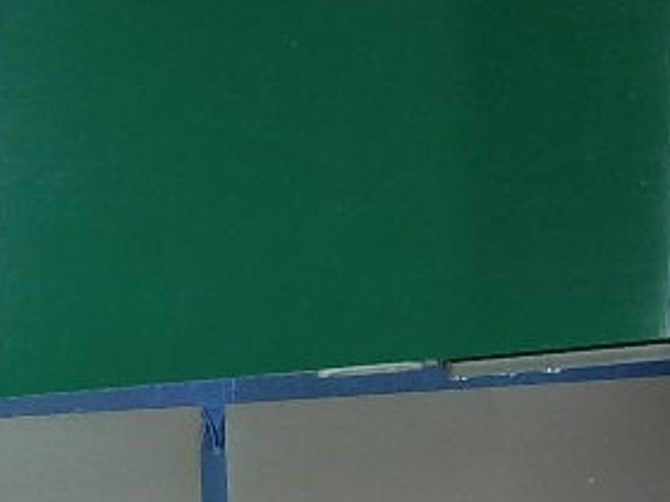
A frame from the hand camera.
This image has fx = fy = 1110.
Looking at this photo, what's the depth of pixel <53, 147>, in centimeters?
Around 31.2 centimeters.

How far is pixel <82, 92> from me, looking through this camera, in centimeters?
That's 31.0 centimeters.

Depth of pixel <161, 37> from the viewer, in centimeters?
The camera is 31.0 centimeters from pixel <161, 37>.

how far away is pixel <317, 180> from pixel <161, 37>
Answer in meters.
About 0.059 meters apart.

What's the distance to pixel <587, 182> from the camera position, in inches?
Maybe 13.2 inches.

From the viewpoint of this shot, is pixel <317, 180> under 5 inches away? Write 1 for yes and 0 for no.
0

